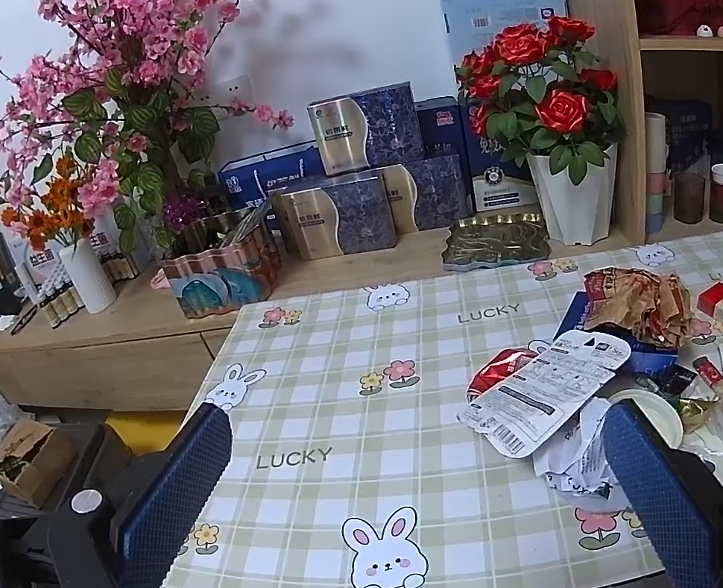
Determine whether point (157, 157) is positioned at a distance of less than 80 inches from the camera. True or false? Answer: true
Determine whether point (77, 257) is positioned at a distance of less than 21 inches from the camera. True or false? Answer: false
Determine whether point (410, 439) is positioned at a distance of less than 9.1 inches from the camera. True or false? Answer: false
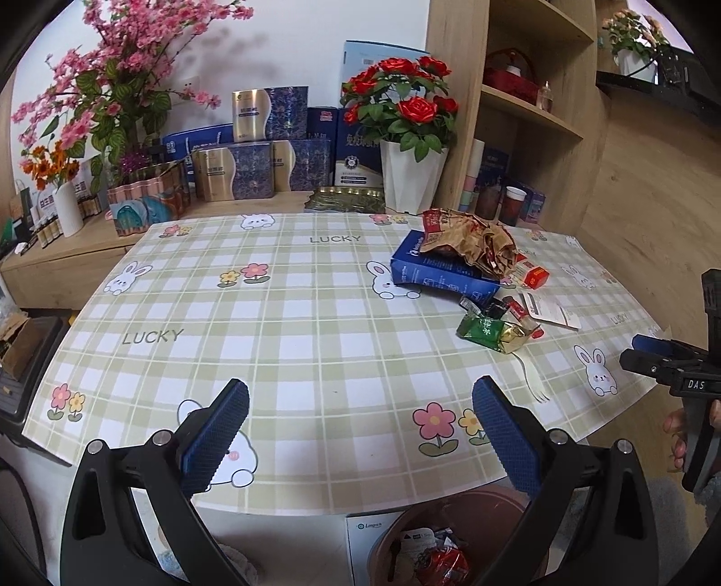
Determine whether point (454, 115) is positioned at a distance of less than 40 inches from the camera. True or false? Answer: true
Determine whether point (578, 284) is positioned at a distance of less than 10 inches from the camera. True or false? Answer: false
Determine whether point (548, 241) is positioned at a distance of less than 20 inches from the camera. True or false? Answer: false
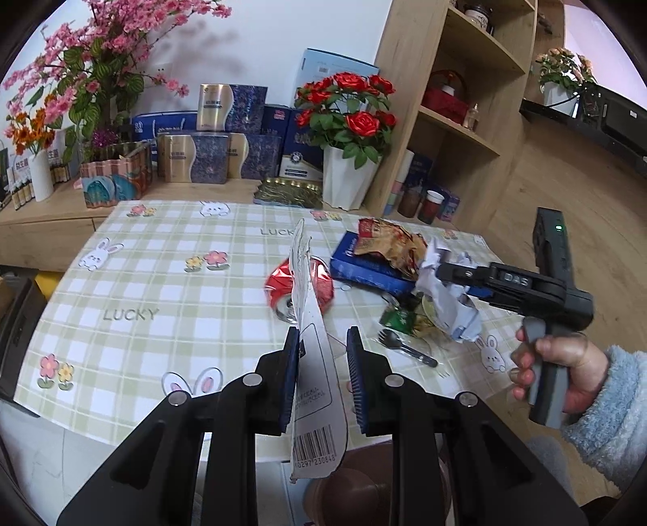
Determine whether point (352, 312) is positioned at a distance of less than 9 inches from the camera. True or false? Answer: false
Determine whether point (461, 300) is positioned at a distance of less than 5.4 inches from the camera. True or false? Answer: false
Determine whether point (496, 226) is positioned at a distance of less than 50 inches from the camera. True or false? Answer: true
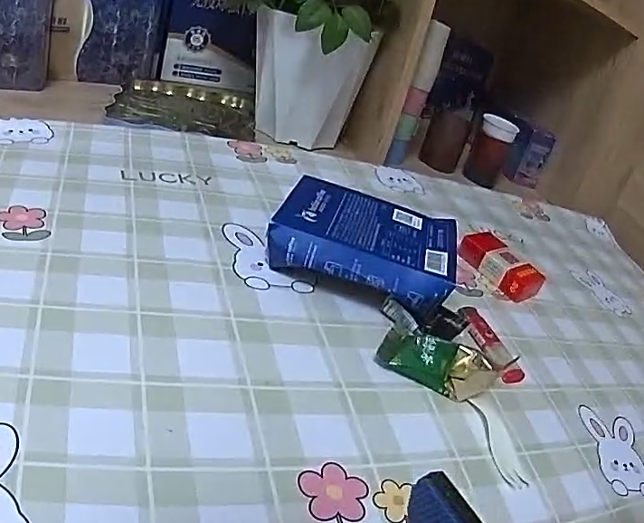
Determine whether point (440, 166) is positioned at a distance of less than 30 inches from the camera. True or false? Answer: false
Determine whether point (214, 198) is positioned at a distance of less than 10 inches from the camera. True or false? Answer: false
Determine whether point (213, 448) is positioned at a distance of less than 20 inches from the camera. True or false? Answer: true
